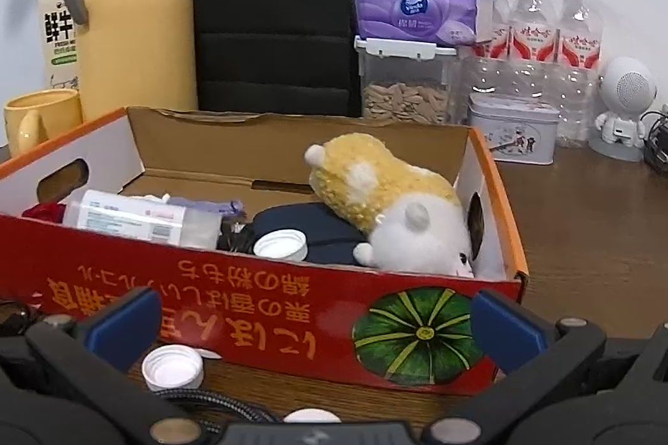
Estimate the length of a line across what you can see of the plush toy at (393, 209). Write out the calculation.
Physical size ≈ 6.2 cm
Endpoints: (360, 229), (444, 179)
Size in the image = √((444 − 360)² + (229 − 179)²) = 98 px
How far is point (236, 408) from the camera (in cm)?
18.6
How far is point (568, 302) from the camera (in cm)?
26.9
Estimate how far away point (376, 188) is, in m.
0.289
